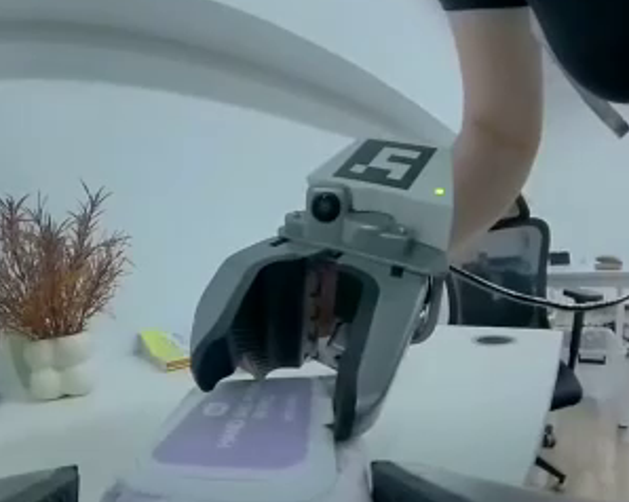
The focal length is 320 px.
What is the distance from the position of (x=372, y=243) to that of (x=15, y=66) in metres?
0.70

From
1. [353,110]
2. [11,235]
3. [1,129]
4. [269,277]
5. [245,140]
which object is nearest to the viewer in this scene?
[269,277]

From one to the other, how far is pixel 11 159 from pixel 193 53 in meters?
0.49

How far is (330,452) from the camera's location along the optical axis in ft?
0.30

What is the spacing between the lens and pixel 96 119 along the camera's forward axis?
0.52 metres

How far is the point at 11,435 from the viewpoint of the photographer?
0.607ft

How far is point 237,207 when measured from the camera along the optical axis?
75.7 cm

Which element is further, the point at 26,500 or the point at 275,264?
the point at 275,264

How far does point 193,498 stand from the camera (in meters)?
0.06

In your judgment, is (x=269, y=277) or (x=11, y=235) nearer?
(x=269, y=277)

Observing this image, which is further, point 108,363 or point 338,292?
point 108,363

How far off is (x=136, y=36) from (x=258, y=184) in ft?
1.49

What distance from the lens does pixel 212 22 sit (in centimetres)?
64.9

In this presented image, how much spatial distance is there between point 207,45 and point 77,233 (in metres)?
0.64

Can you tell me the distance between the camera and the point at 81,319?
315mm

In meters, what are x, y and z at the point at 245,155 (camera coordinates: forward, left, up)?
(0.791, 0.165, 0.245)

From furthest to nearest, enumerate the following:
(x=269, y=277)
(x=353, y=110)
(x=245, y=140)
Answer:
(x=353, y=110), (x=245, y=140), (x=269, y=277)

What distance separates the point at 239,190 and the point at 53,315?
0.54 metres

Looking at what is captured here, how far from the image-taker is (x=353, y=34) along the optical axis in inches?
38.49

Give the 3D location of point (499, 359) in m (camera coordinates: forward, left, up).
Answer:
(0.369, -0.232, -0.123)

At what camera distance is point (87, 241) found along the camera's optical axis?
327mm

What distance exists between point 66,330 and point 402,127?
1.53 m

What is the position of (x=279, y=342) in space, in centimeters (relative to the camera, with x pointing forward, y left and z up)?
(18.5, 2.0, -5.5)
